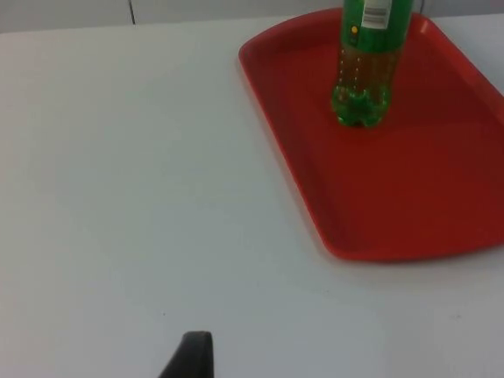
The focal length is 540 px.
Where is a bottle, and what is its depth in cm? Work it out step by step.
Position in the image: (365, 65)
Edges: (339, 58), (396, 65)
Apparent size = sqrt((396 - 339)^2 + (65 - 58)^2) = 57 px
Actual size ≈ 5.6 cm
Depth = focal length * actual size / apparent size = 540 * 5.6 / 57 = 53.1 cm
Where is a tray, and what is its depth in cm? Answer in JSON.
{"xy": [433, 202], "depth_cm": 51.4}
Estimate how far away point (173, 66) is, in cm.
67.6
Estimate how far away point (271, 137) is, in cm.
58.3
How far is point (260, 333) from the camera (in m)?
0.43
